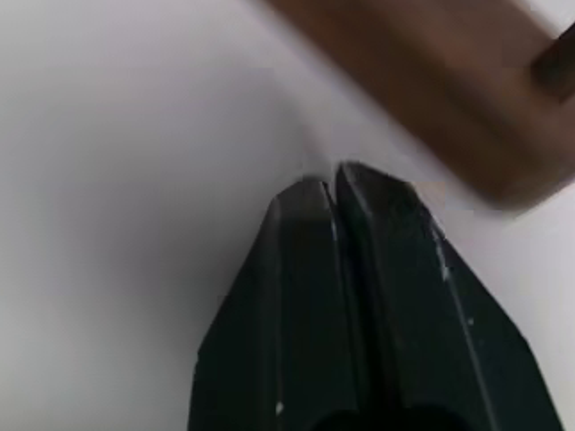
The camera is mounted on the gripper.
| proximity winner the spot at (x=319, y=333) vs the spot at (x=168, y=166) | The spot at (x=319, y=333) |
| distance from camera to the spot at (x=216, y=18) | 4 inches |
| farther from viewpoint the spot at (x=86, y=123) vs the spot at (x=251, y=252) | The spot at (x=86, y=123) |
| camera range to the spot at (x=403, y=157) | 5 inches |
